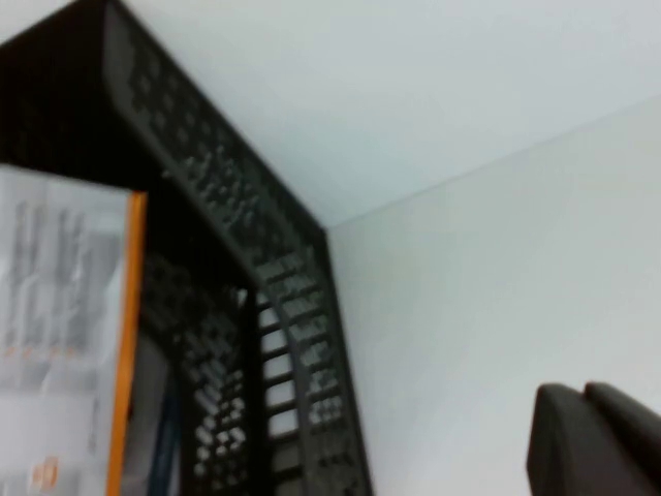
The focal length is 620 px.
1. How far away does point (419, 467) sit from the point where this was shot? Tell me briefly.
Looks like 17.8 in.
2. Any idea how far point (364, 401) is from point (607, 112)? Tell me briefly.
Around 11.8 in.
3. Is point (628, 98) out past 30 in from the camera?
No
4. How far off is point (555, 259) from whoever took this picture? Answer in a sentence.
It's about 18.8 in away.
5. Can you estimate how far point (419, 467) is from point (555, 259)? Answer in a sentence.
I get 7.3 in.
